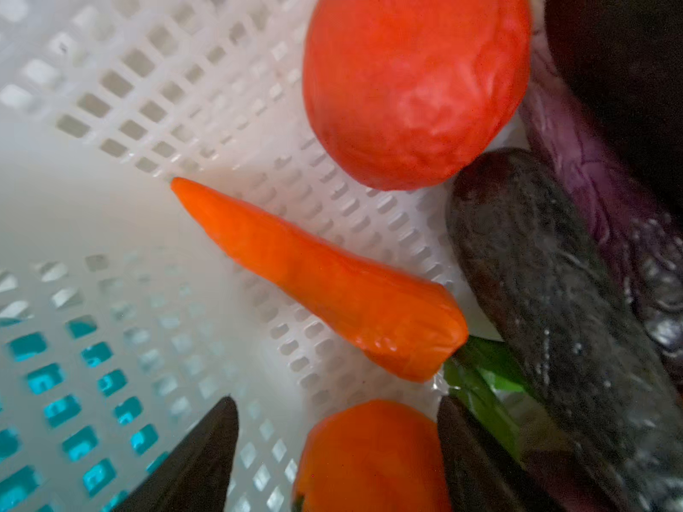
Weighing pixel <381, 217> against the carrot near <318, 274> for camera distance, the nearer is the carrot near <318, 274>.
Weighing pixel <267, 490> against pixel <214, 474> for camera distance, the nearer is pixel <214, 474>.
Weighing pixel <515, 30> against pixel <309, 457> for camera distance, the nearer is pixel <515, 30>.
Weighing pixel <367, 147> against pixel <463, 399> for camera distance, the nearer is pixel <367, 147>.
